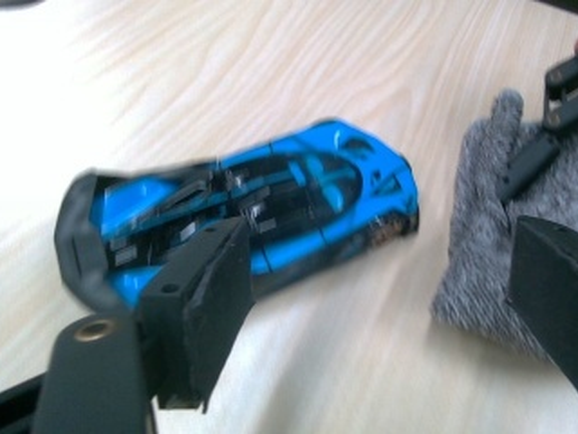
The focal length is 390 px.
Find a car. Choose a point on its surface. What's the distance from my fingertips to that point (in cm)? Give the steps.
Where the fingertips would meet: pixel (375, 243), depth ≈ 11.4 cm
Car: pixel (318, 185), depth ≈ 17.3 cm
Forward = object depth − fingertip depth = 17.3 − 11.4 = 5.9 cm
Right of the fingertips ≈ -2.0 cm
Down from the fingertips ≈ -2.1 cm
Total distance = √(forward² + right² + down²) = √(5.9² + (-2.0)² + (-2.1)²) = 6.6 cm
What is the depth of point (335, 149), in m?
0.191
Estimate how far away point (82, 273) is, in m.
0.135
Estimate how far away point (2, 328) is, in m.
0.149
